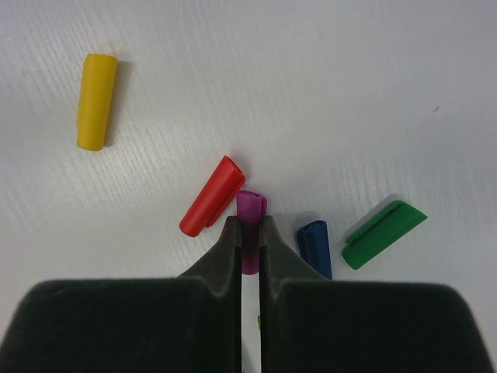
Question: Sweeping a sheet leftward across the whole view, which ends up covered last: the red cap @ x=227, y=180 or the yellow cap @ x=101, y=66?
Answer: the yellow cap

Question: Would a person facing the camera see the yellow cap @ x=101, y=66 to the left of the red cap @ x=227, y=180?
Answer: no

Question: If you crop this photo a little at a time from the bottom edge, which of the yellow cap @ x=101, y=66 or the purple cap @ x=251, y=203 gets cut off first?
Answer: the purple cap

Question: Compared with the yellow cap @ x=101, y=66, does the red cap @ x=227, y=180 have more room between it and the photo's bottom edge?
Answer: no

